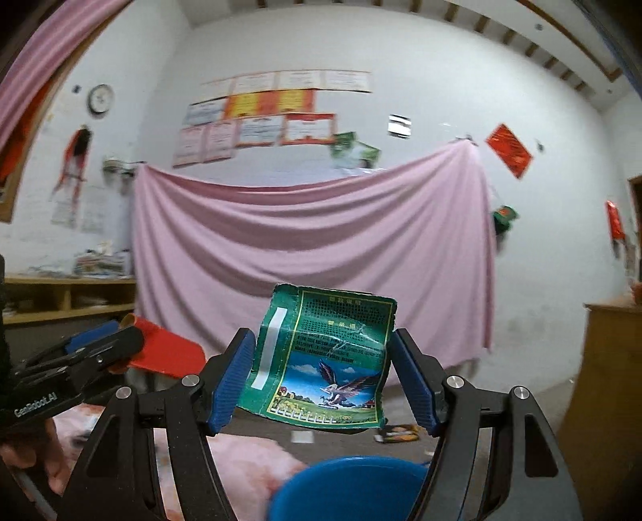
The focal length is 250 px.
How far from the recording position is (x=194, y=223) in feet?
3.54

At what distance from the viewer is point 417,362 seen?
0.08m

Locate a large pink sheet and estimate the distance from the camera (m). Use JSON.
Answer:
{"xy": [313, 249], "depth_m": 1.072}

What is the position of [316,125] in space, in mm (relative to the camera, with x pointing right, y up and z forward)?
(-8, 748, 1148)

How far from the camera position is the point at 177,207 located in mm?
1083

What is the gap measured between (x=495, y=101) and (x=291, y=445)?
96.28 inches

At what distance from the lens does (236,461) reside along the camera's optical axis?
25.8 cm

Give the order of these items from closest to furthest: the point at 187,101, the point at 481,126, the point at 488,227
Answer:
the point at 488,227
the point at 481,126
the point at 187,101

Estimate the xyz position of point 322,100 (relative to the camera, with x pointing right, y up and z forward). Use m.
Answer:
(0.022, 0.933, 1.156)

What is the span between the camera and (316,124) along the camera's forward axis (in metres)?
1.15

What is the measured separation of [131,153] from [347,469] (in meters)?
1.94

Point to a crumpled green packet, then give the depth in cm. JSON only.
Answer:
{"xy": [321, 361], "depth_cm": 10.9}

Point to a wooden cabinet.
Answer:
[610, 361]

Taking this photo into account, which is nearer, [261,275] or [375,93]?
[261,275]

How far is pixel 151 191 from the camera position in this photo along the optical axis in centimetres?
107.0

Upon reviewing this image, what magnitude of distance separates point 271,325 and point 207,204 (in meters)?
1.13

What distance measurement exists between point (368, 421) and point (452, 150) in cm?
139.0

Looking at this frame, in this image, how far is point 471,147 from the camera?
1060mm

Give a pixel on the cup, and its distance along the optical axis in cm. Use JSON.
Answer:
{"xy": [169, 355], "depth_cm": 14.7}

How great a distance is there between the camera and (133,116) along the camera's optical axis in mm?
1085

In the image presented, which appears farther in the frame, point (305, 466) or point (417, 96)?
point (417, 96)
